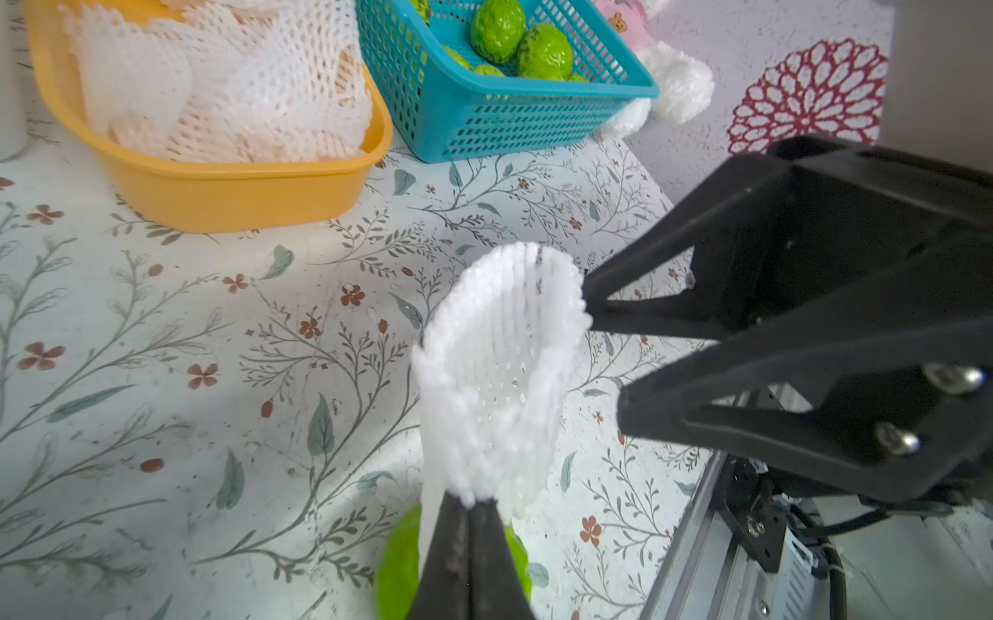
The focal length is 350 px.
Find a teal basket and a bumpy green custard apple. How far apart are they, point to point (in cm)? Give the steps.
Teal basket: pixel (463, 114), depth ≈ 27.3 cm
Bumpy green custard apple: pixel (498, 27), depth ≈ 43.0 cm
Offset in the image plane ≈ 18.8 cm
Depth offset = 43.0 − 27.3 = 15.7 cm
Distance = √(offset in the image plane² + depth offset²) = √(18.8² + 15.7²) = 24.5 cm
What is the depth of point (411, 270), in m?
0.264
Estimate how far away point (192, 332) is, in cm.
18.5
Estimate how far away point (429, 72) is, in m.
0.250
